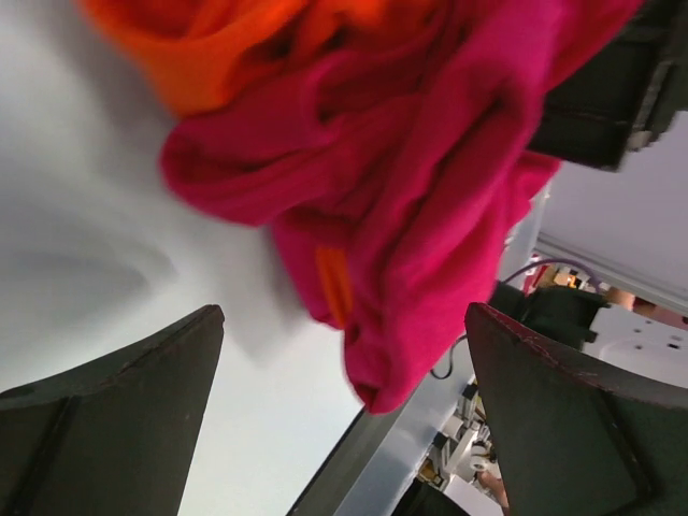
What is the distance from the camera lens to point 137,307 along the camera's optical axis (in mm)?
152

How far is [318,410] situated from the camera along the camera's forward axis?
0.327 meters

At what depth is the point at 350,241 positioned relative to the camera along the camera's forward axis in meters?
0.144

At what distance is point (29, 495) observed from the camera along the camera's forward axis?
0.206 ft

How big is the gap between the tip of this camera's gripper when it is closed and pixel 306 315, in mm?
105

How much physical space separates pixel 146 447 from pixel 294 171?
77mm

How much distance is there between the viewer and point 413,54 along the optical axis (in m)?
0.111

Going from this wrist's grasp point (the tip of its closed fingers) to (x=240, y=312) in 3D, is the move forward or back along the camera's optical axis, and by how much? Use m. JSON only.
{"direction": "forward", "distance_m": 0.051}

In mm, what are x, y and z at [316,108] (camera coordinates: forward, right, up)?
(103, -8, 38)

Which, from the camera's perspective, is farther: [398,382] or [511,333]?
[398,382]

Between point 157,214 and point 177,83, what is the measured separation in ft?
0.197

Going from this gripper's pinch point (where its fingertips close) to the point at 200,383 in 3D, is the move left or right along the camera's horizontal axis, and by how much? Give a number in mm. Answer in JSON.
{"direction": "left", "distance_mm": 42}

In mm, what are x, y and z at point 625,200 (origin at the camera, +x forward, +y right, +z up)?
(657, 438, 96)

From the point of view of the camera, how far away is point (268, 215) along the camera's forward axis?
0.415 feet

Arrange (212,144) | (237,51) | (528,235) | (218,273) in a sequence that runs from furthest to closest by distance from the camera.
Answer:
(528,235)
(218,273)
(212,144)
(237,51)

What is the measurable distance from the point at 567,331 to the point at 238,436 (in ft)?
1.097

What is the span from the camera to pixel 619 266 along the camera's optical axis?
76.3cm

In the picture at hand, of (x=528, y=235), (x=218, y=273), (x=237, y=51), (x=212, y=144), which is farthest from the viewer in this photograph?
(x=528, y=235)

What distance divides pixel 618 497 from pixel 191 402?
0.102 metres

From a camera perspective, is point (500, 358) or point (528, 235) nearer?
point (500, 358)

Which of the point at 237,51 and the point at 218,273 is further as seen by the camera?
the point at 218,273

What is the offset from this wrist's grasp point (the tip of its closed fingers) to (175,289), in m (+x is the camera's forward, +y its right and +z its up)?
(0.014, -0.065, 0.007)

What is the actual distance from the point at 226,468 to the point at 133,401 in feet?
0.638

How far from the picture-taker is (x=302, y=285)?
0.201m

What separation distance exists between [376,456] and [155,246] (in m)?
0.471

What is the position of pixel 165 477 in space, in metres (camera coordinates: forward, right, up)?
(0.102, -0.045, -0.053)

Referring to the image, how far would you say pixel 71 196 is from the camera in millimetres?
118
